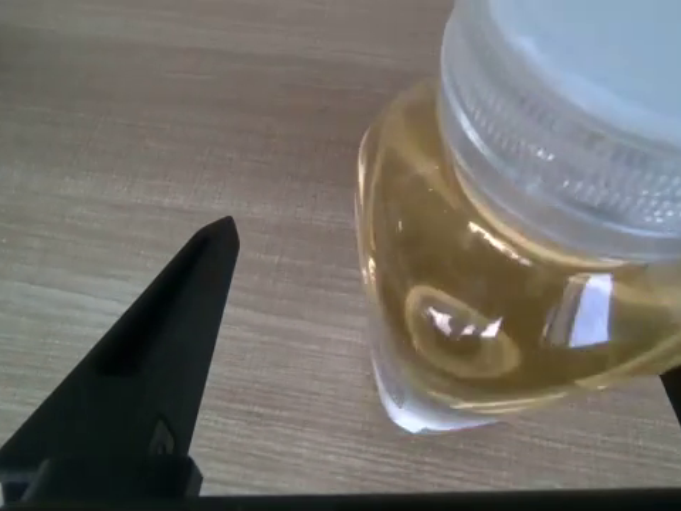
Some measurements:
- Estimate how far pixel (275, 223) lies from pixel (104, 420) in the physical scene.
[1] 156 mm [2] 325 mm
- 1
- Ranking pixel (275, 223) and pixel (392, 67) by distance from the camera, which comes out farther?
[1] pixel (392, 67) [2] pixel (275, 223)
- 1
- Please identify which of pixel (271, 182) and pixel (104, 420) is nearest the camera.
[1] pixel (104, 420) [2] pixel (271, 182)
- 1
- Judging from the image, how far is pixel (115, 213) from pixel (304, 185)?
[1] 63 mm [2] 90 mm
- 2
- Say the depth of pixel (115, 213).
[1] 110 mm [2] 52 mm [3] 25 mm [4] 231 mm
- 4
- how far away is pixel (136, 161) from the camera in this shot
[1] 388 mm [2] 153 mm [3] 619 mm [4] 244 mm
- 4
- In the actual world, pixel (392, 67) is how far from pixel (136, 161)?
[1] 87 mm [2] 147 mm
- 2
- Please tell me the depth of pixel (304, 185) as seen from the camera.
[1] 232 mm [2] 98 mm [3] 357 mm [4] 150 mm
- 1
